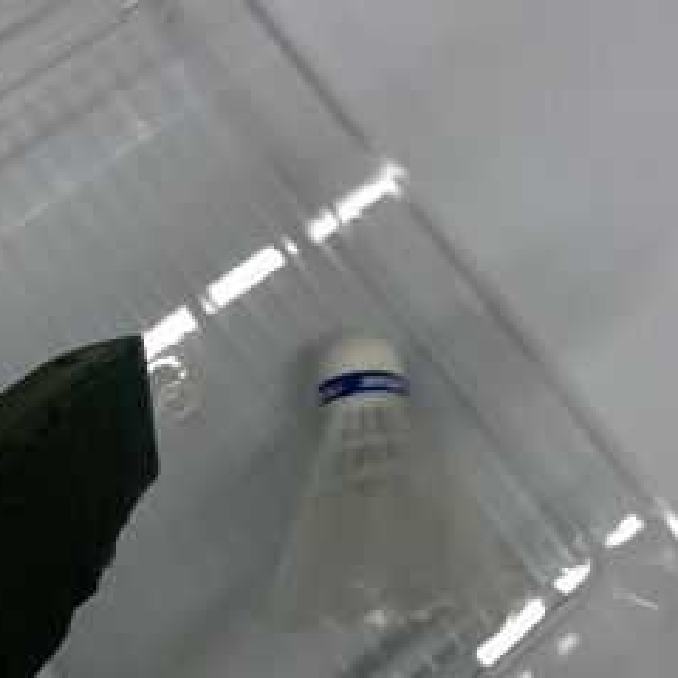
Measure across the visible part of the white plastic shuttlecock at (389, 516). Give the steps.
True size: about 8.6 cm
Opposite edges: (378, 341), (396, 620)
Apparent size = sqrt((396 - 378)^2 + (620 - 341)^2) = 280 px
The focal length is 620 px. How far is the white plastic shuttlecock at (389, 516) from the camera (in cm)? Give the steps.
Distance = focal length * true size / apparent size = 620 * 8.6 / 280 = 19.0 cm
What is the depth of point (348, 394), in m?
0.192
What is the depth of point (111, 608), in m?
0.184
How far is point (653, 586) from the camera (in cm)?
19.0
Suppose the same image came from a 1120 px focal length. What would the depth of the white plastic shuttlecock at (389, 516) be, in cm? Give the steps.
Distance = focal length * true size / apparent size = 1120 * 8.6 / 280 = 34.4 cm
